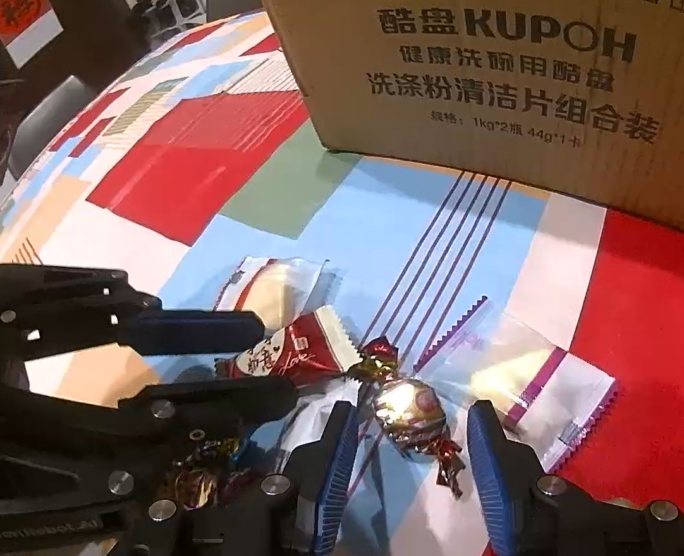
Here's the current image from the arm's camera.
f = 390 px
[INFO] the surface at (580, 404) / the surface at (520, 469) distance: 5.2 cm
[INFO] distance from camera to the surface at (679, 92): 8.7 cm
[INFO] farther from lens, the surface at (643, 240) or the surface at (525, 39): The surface at (643, 240)
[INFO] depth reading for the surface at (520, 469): 7.4 cm
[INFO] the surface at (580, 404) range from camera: 10.8 cm
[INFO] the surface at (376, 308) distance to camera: 16.5 cm
